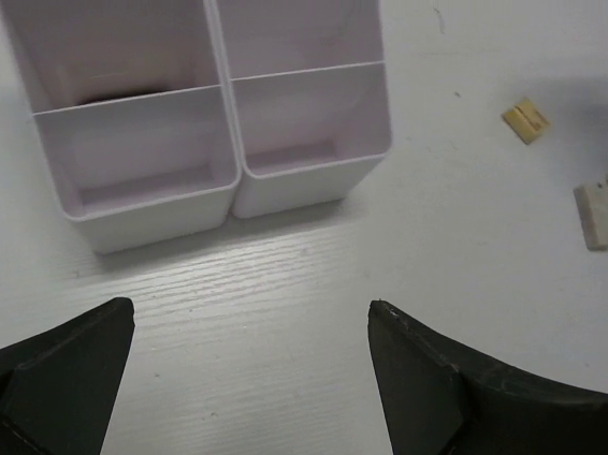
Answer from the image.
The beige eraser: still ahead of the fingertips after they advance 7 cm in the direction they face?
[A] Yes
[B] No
A
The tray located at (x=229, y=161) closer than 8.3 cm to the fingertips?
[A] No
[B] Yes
A
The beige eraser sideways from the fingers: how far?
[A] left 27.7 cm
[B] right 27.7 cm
B
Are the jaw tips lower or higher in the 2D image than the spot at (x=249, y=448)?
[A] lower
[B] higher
B
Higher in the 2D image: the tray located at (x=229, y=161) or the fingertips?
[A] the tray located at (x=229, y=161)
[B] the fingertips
A
